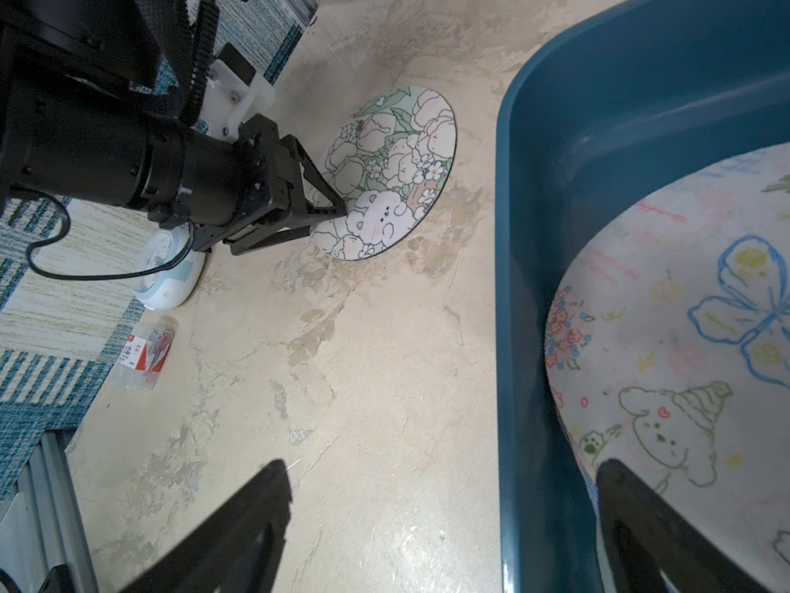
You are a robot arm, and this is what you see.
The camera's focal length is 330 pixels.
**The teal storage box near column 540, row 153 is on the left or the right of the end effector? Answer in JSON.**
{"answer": "right"}

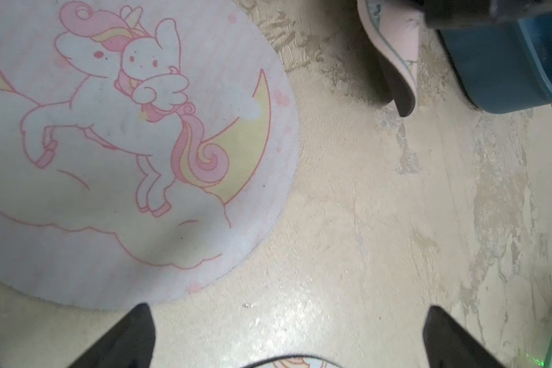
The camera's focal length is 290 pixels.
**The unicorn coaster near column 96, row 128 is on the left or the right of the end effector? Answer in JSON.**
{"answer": "left"}

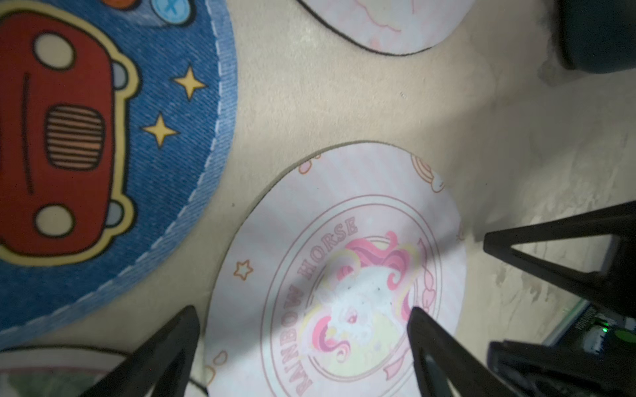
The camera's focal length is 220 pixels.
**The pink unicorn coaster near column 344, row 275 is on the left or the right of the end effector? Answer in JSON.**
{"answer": "right"}

